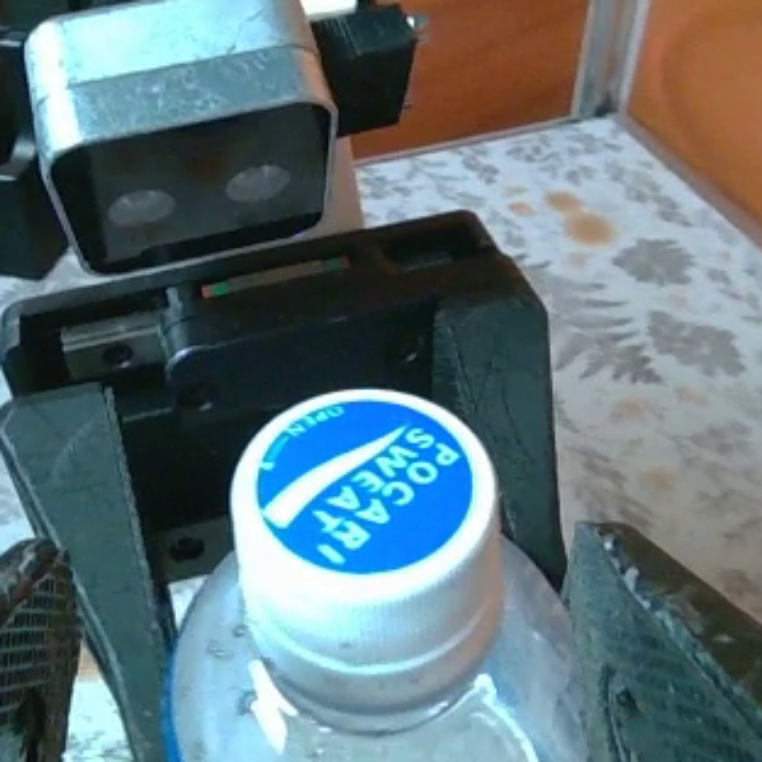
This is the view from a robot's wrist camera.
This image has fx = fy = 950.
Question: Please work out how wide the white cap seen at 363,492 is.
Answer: roughly 2.8 cm

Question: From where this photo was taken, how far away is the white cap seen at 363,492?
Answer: roughly 10.4 cm

